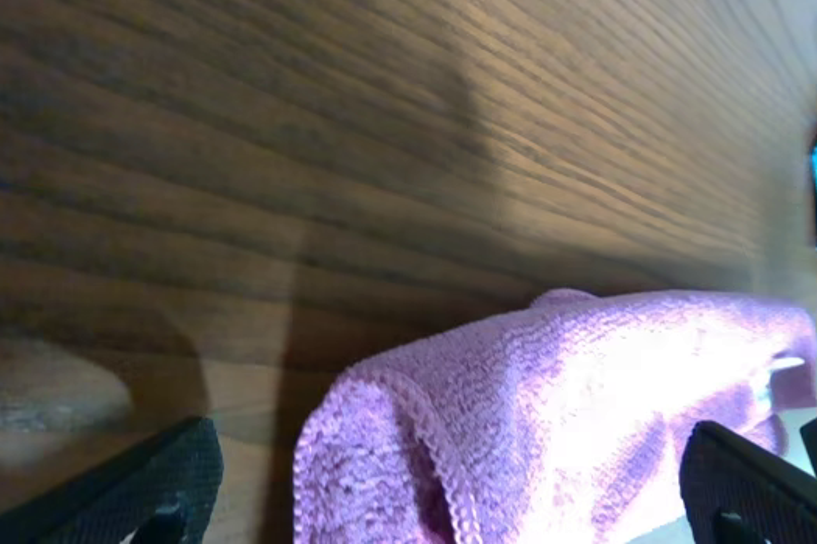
Give the lateral move that would center the gripper on the cloth at [498, 434]. In mm, please. Answer in JSON. Count right as positive.
=> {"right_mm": 12}
From the tips of the fingers, how far forward along the approach axis is the cloth at [498, 434], in mm? Answer in JSON.
=> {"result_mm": 8}
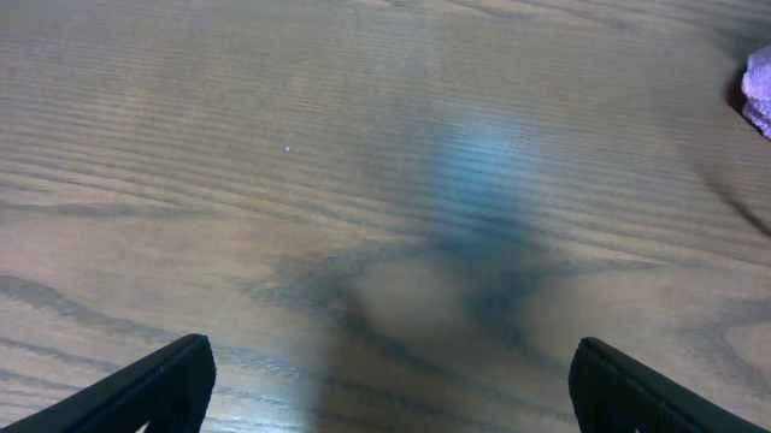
Give the lateral move that would center the gripper on the purple microfibre cloth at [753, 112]. In mm, please. Answer in JSON. Count right as positive.
=> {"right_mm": 234}
From the tips of the fingers, how far forward along the approach axis is the purple microfibre cloth, in mm? Answer in JSON.
=> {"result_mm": 183}
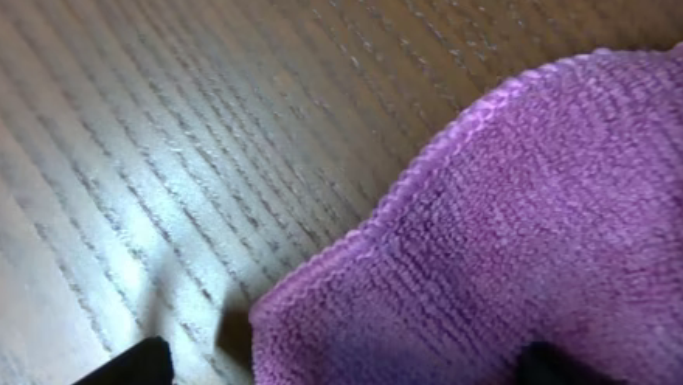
Give the lateral move that would center the gripper on the purple microfibre cloth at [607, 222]. In mm, please. Answer in JSON. Positive means right.
=> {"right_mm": 46}
From the tips of the fingers, how far forward along the approach axis is the purple microfibre cloth, in mm? Answer in JSON.
=> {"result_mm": 6}
